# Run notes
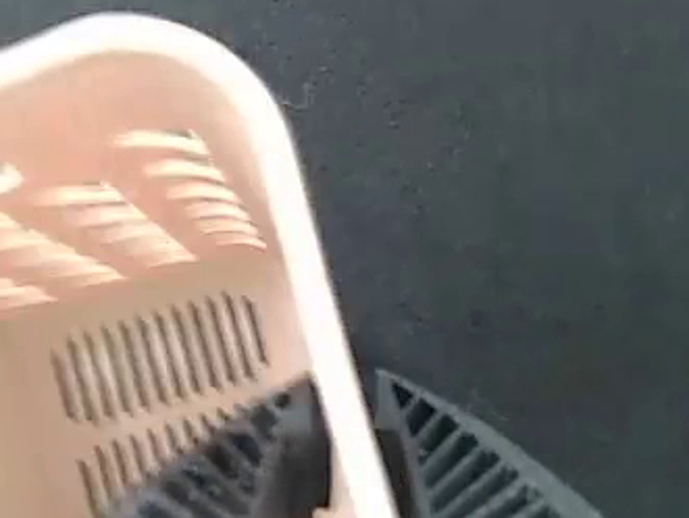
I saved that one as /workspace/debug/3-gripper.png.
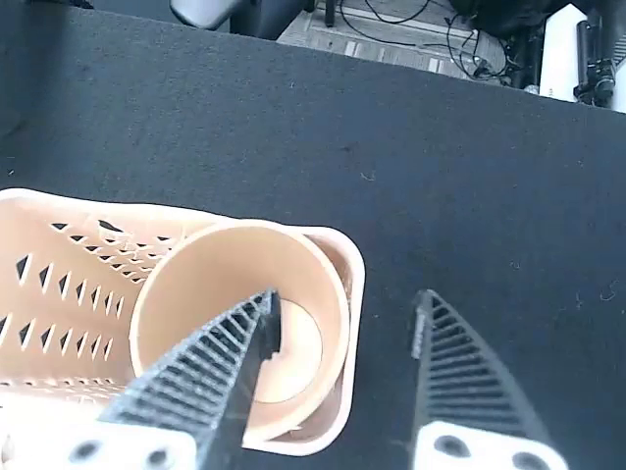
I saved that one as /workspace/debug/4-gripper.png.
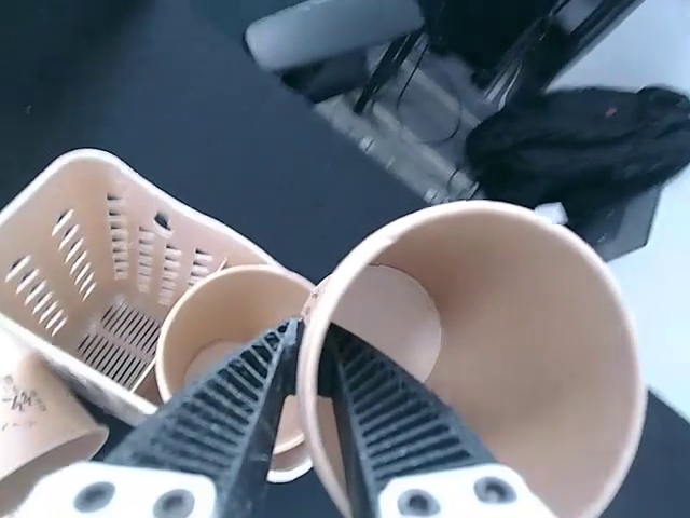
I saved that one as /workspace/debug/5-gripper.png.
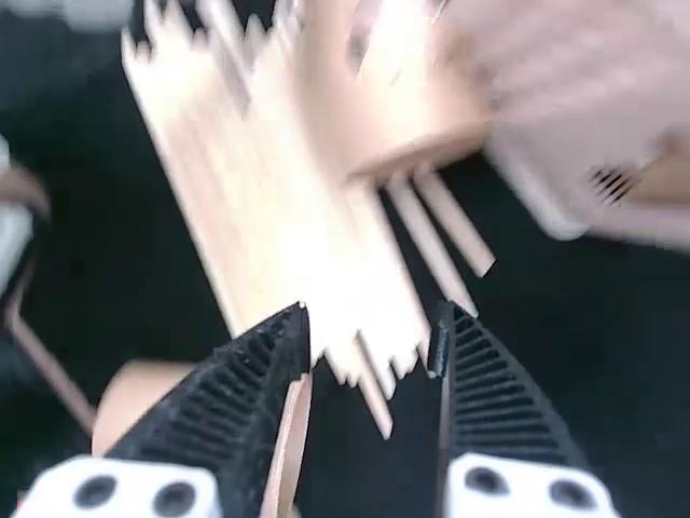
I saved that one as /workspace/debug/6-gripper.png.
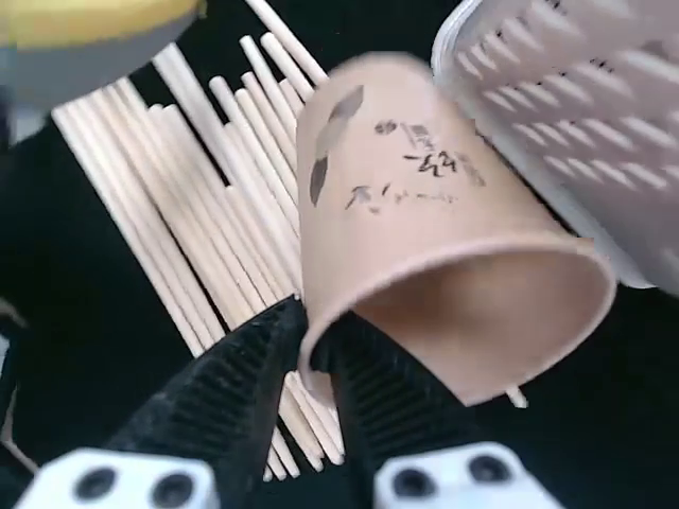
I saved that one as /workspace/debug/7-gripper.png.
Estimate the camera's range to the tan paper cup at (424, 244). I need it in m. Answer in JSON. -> {"answer_m": 0.106}
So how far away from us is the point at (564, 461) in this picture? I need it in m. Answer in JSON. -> {"answer_m": 0.222}
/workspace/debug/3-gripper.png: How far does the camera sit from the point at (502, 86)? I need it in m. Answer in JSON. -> {"answer_m": 0.292}
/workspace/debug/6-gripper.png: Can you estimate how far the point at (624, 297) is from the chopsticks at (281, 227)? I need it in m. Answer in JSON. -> {"answer_m": 0.191}
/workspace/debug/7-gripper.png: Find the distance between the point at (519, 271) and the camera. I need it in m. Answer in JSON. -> {"answer_m": 0.159}
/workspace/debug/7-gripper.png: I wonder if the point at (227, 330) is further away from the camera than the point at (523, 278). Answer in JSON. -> {"answer": true}
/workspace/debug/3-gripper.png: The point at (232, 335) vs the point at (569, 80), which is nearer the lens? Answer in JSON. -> {"answer": "point at (232, 335)"}
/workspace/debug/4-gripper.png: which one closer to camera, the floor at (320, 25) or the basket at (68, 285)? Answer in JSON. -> {"answer": "basket"}
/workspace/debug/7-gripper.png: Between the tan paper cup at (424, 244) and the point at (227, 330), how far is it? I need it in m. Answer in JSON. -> {"answer_m": 0.128}
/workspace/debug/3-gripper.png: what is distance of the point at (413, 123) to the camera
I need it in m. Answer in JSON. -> {"answer_m": 0.290}
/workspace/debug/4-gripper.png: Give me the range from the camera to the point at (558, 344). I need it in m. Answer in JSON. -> {"answer_m": 0.289}
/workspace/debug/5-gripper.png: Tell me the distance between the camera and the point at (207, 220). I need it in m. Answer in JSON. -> {"answer_m": 0.205}
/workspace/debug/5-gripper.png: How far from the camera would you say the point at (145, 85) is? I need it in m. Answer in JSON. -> {"answer_m": 0.378}
